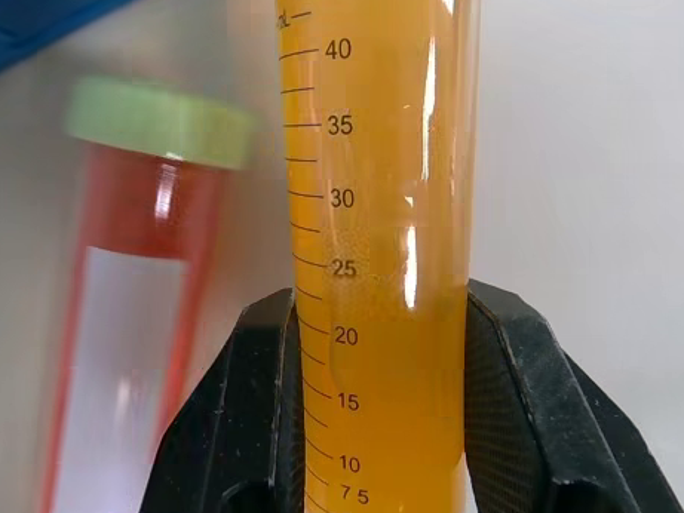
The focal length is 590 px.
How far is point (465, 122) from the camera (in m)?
0.081
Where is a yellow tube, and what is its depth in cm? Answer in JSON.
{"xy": [380, 236], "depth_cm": 8.0}
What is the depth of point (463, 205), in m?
0.083
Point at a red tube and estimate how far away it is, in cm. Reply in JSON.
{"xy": [131, 341], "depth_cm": 11.6}
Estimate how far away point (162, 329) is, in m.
0.119
